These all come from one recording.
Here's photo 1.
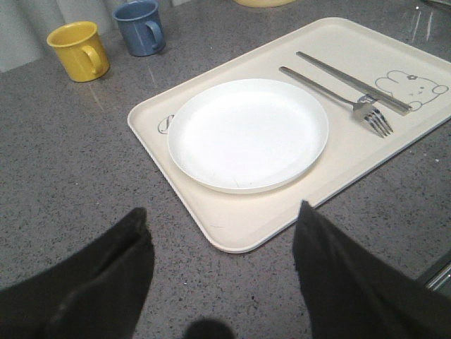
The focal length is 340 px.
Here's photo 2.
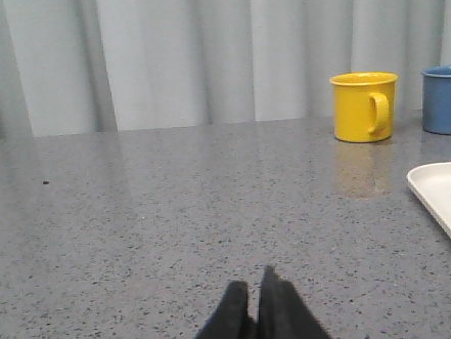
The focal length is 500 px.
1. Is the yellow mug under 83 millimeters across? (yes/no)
yes
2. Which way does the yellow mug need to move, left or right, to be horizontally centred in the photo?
left
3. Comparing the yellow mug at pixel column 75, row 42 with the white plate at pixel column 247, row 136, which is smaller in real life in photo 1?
the yellow mug
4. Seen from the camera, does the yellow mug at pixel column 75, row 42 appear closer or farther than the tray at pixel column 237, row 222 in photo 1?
farther
